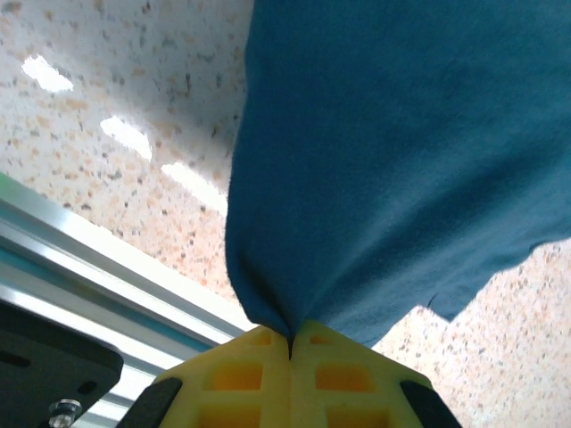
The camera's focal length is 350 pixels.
i need the depth for the rail at pixel <98, 259>
a: 13.8 centimeters b: 8.0 centimeters c: 4.6 centimeters
a: 13.8 centimeters
Compute the depth of the blue cloth at pixel <392, 160> in camera coordinates.
a: 20.5 centimeters b: 32.9 centimeters c: 8.0 centimeters d: 12.8 centimeters
d: 12.8 centimeters
How long would a straight line from the rail at pixel <98, 259> to the blue cloth at pixel <392, 160> be?
a: 20.4 centimeters b: 12.1 centimeters c: 7.2 centimeters
b: 12.1 centimeters
Check which of pixel <56, 61> and pixel <539, 407> is farther from the camera.
a: pixel <56, 61> b: pixel <539, 407>
b: pixel <539, 407>
please estimate depth for pixel <32, 95>
a: 30.3 centimeters b: 10.5 centimeters c: 51.5 centimeters d: 17.8 centimeters
b: 10.5 centimeters
How far is pixel <491, 409> from me, looking through this camera?
a: 14.3 centimeters b: 27.5 centimeters
b: 27.5 centimeters
Would you say pixel <470, 374> sits under 10 centimeters away from the camera?
a: Yes b: No
b: No
Looking at this photo, what's the depth of pixel <32, 86>?
a: 15.0 centimeters b: 10.4 centimeters
b: 10.4 centimeters
